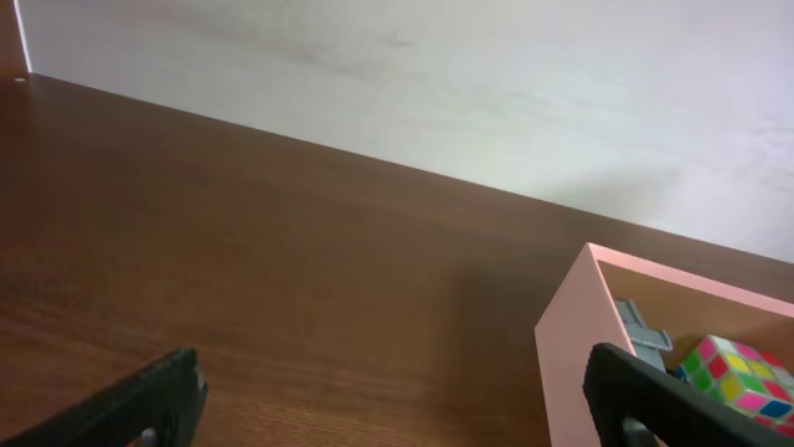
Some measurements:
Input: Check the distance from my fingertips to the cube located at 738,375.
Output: Looks like 315 millimeters.
